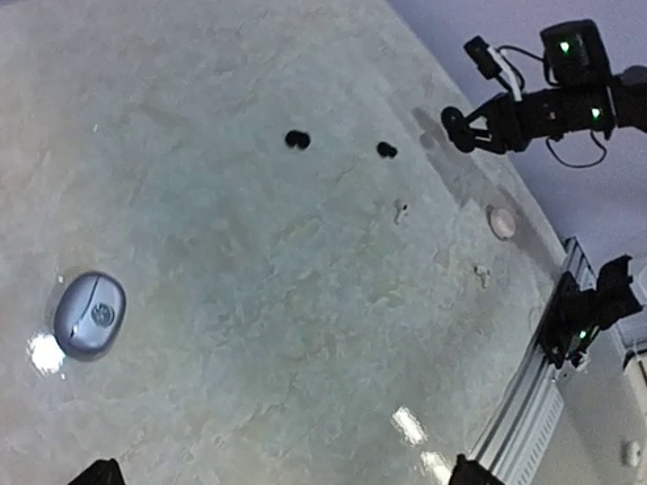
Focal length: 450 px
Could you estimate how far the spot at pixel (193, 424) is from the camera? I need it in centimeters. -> approx. 31.4cm
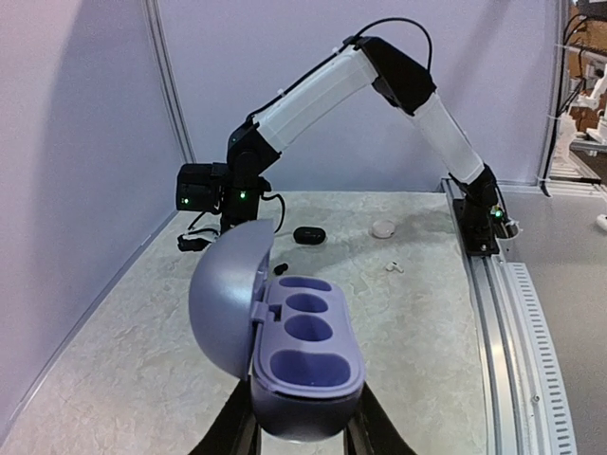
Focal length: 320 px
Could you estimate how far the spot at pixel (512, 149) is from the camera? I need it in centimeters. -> approx. 70.0cm
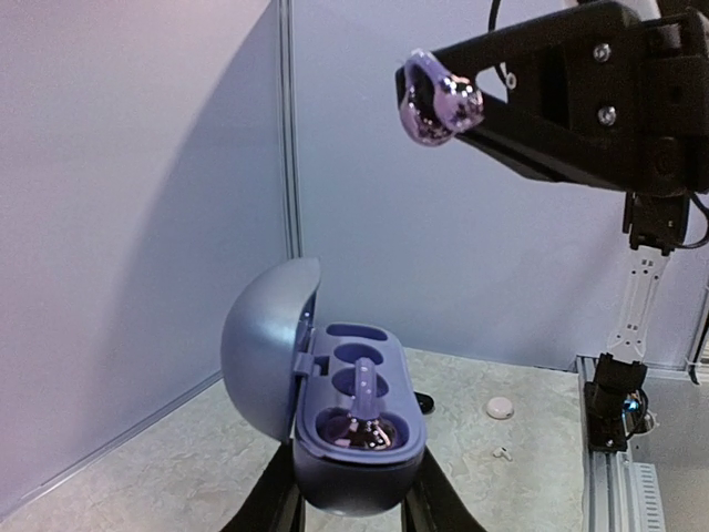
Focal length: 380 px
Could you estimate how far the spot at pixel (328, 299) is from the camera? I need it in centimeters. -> approx. 101.7cm
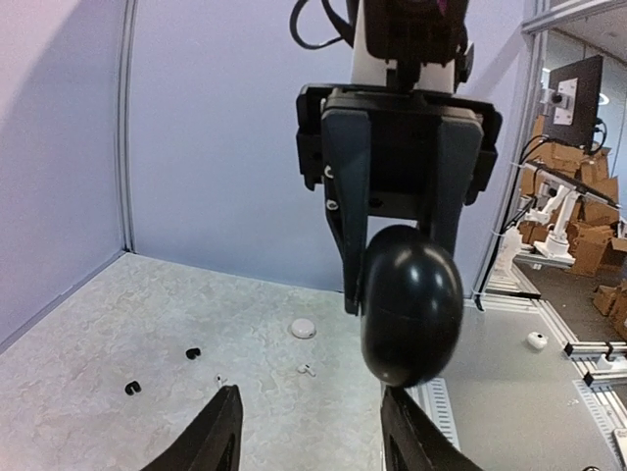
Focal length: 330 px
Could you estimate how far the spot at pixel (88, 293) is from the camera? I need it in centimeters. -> approx. 65.4cm
